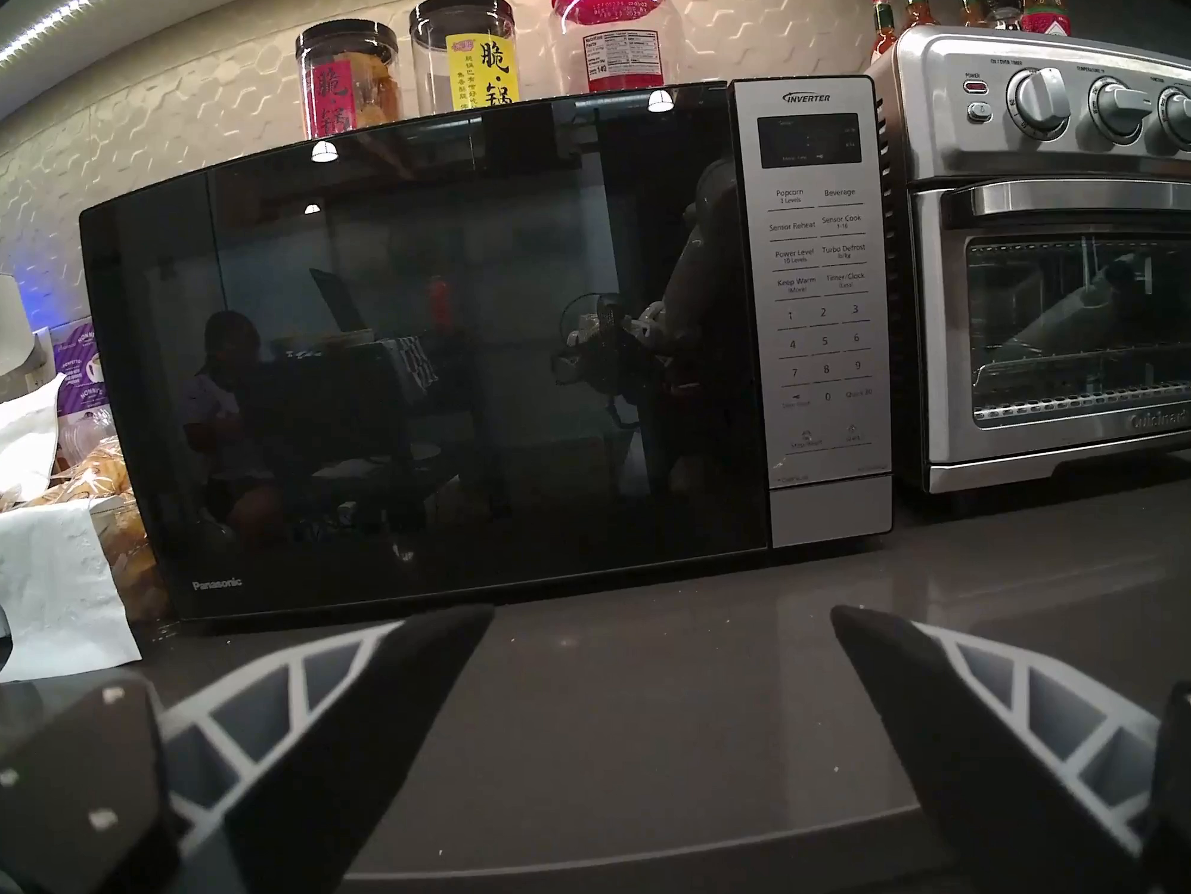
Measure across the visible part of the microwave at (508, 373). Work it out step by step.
Actual size ≈ 28.6 cm
Edges: (471, 111), (538, 582)
Size in the image = √((538 − 471)² + (582 − 111)²) = 476 px
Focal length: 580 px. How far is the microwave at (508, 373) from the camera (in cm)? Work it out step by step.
Depth = focal length × actual size ÷ size in the image = 580 × 28.6 ÷ 476 = 34.8 cm
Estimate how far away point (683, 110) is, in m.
0.313
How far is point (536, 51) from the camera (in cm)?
63.7
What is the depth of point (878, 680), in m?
0.098
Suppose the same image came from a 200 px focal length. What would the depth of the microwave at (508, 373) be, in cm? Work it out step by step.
Depth = focal length × actual size ÷ size in the image = 200 × 28.6 ÷ 476 = 12.0 cm
